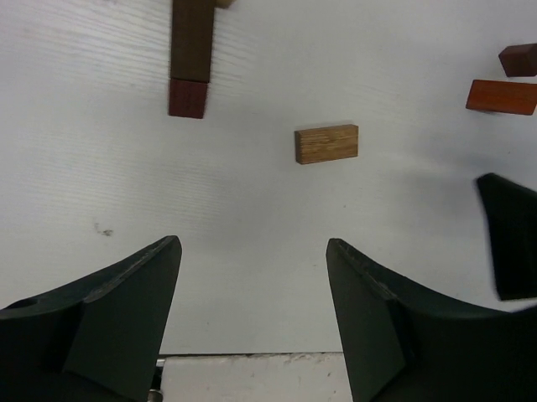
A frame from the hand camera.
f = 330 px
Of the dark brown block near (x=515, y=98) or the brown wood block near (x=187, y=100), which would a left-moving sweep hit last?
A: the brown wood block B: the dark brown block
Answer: A
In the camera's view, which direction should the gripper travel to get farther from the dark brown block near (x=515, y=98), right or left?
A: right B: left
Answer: B
